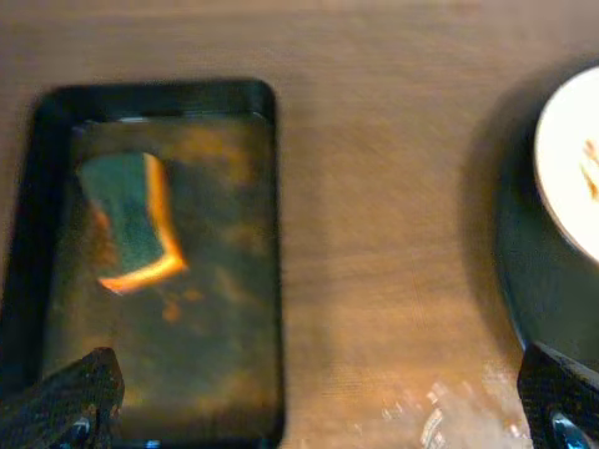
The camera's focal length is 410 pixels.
Which direction in the camera image, left or right, would you advise sending the gripper so it ends up nearer the sponge located at (129, 225)?
Left.
To fix the centring error on the sponge located at (129, 225), should the camera be rotated right or left?
Left.
